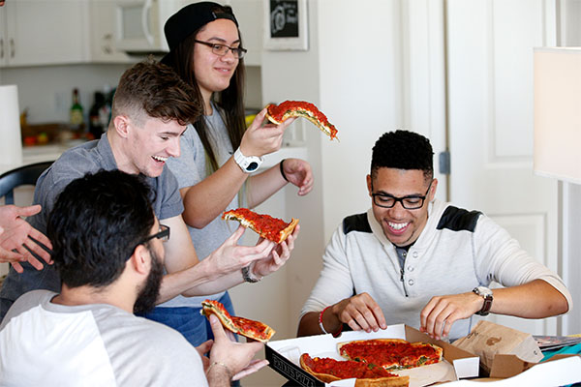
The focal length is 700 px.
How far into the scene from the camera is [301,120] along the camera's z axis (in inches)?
132

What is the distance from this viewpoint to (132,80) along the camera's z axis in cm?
184

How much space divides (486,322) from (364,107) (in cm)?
159

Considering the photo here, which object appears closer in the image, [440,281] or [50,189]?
[50,189]

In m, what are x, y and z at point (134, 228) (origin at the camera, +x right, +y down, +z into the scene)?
(-0.32, 0.07, 1.44)

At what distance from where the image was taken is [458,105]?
3193mm

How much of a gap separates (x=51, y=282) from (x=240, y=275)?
1.75ft

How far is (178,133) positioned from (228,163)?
23 centimetres

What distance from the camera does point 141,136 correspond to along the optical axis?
1.83 meters

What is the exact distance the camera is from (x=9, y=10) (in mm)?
5082

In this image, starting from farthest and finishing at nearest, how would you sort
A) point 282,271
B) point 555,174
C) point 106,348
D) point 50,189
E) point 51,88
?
point 51,88 → point 282,271 → point 555,174 → point 50,189 → point 106,348

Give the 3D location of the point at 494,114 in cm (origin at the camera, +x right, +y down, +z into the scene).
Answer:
(93, -36, 321)

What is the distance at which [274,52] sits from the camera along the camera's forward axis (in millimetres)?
3516

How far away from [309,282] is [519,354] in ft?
5.79

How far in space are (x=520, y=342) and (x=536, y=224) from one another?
161 centimetres

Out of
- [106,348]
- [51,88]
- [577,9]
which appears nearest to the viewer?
[106,348]

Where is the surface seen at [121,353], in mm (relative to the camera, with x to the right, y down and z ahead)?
(-315, 299, 1314)

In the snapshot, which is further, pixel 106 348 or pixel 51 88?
pixel 51 88

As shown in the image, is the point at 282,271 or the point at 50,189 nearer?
the point at 50,189

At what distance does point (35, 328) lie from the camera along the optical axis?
1369 mm

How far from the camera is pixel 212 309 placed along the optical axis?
166 cm

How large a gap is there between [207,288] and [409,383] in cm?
74

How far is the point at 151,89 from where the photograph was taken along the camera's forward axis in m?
1.82
